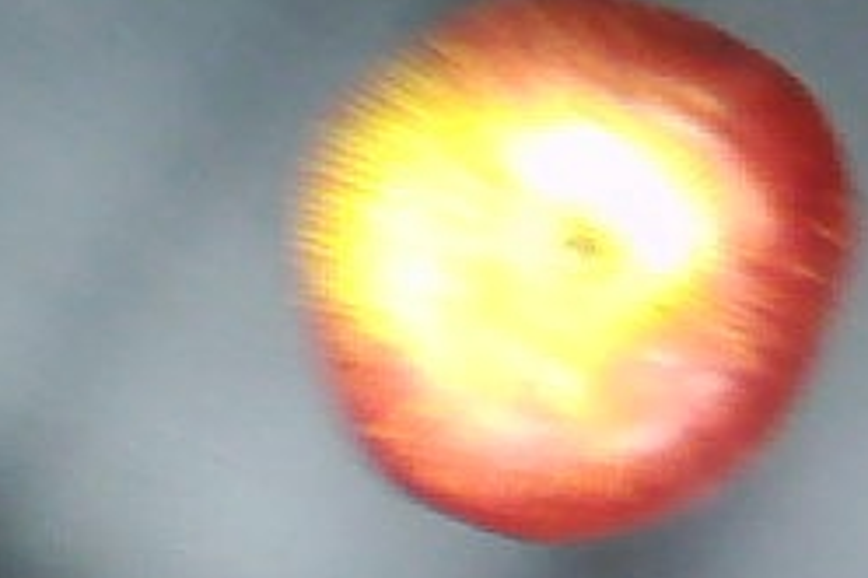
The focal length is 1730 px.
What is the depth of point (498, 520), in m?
0.222
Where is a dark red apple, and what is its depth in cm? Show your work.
Pixel: (582, 215)
Endpoints: (459, 516), (661, 9)
Apparent size = √((661 − 459)² + (516 − 9)²) = 546 px
Actual size ≈ 7.2 cm
Depth = focal length × actual size ÷ apparent size = 1730 × 7.2 ÷ 546 = 22.8 cm
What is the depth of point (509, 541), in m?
0.295
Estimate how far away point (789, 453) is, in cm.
29.4
